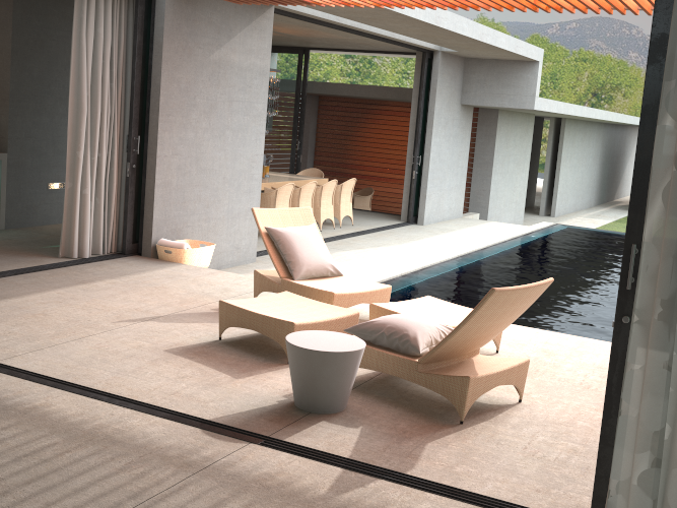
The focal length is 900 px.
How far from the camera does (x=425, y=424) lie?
5.18 meters

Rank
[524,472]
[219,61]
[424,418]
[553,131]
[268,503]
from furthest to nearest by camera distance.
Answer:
1. [553,131]
2. [219,61]
3. [424,418]
4. [524,472]
5. [268,503]

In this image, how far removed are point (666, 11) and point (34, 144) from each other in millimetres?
8744

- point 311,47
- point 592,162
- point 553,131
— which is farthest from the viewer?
point 592,162

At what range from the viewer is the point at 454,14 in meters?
12.6

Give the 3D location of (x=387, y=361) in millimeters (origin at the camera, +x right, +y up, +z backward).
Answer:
(300, -659, -5555)

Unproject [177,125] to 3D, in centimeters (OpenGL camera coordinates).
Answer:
(-176, 140, -970)

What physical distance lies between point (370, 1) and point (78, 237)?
149 inches

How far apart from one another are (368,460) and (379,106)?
59.3ft

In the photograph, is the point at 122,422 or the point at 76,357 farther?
the point at 76,357

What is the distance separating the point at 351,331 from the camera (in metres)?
5.75

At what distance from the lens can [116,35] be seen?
919 cm

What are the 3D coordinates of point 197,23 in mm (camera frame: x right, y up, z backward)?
(-1548, 2522, -9749)

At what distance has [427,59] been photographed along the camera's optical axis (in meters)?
16.6

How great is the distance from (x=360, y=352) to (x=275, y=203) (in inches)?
332

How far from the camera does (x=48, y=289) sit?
7753 millimetres

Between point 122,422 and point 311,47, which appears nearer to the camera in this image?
point 122,422

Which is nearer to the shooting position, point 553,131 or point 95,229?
point 95,229

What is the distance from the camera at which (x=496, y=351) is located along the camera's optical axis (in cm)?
690

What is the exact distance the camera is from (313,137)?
22768 millimetres

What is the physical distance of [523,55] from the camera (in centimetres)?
1606

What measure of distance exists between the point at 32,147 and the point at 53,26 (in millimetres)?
1485

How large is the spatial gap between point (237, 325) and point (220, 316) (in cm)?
18
